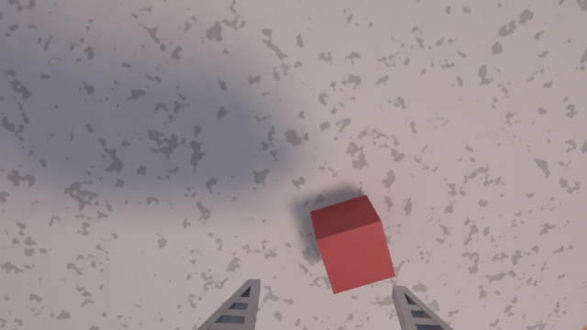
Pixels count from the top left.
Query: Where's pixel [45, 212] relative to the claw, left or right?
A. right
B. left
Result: B
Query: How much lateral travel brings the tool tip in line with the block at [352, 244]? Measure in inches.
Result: 0.6 in to the right.
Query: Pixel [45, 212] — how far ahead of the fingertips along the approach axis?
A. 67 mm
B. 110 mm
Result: A
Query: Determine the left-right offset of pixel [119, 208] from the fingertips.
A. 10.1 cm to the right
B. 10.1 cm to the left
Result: B
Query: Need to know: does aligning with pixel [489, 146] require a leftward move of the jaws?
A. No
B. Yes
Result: A
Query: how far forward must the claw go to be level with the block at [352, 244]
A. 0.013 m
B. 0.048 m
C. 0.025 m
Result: B
